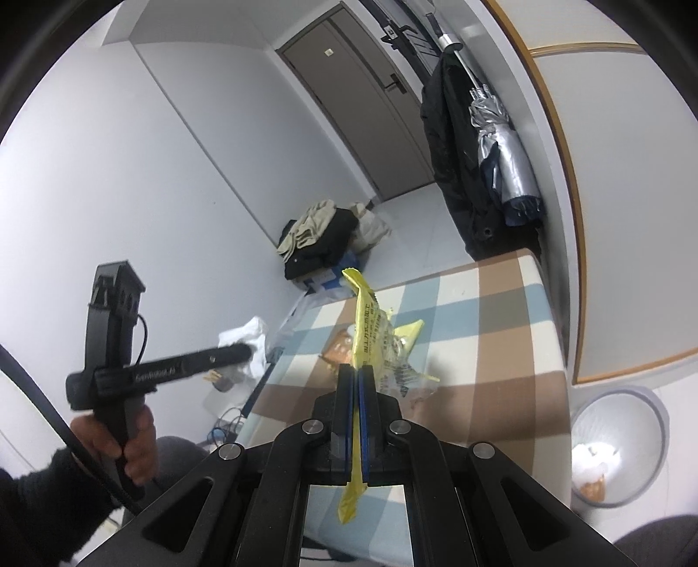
Give me the range from the camera to the point at (361, 232).
Answer: 1.641 metres.
closer one? the point at (164, 367) / the point at (162, 286)
Answer: The point at (164, 367).
Which is the more distant of the point at (387, 210) and the point at (165, 128)?
Answer: The point at (387, 210).
